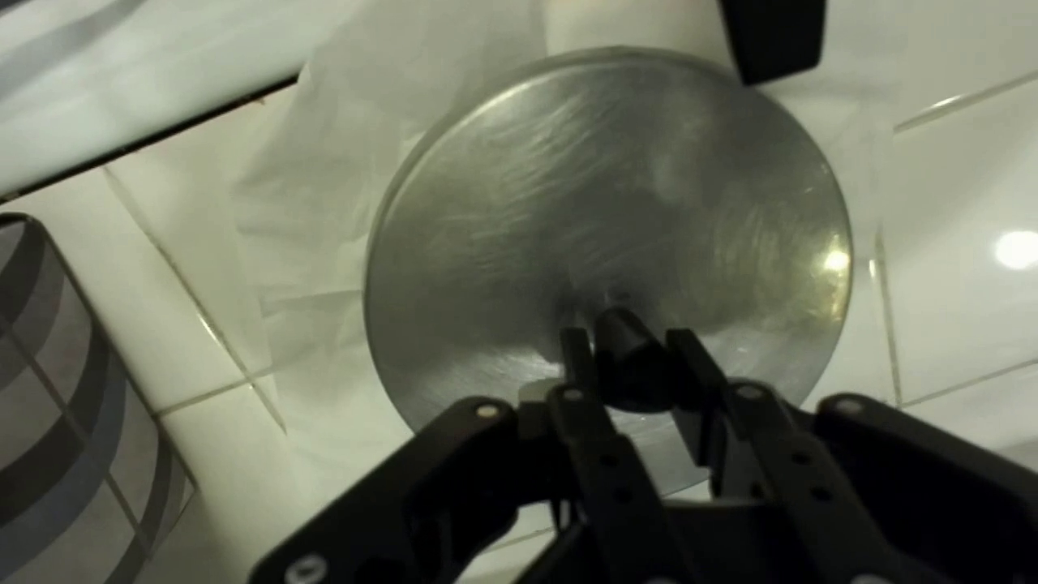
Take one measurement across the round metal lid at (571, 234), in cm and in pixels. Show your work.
Physical size ≈ 14.0 cm
Endpoints: (370, 248), (846, 216)
Size in pixels = √((846 − 370)² + (248 − 216)²) = 477 px
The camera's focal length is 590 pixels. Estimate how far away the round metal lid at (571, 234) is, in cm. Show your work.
Distance from the camera = focal length × physical size / size in pixels = 590 × 14.0 / 477 = 17.3 cm
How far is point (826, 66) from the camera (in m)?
0.182
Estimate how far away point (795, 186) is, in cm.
17.0
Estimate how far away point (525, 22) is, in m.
0.168
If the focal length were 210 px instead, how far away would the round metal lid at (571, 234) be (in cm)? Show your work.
Distance from the camera = focal length × physical size / size in pixels = 210 × 14.0 / 477 = 6.2 cm
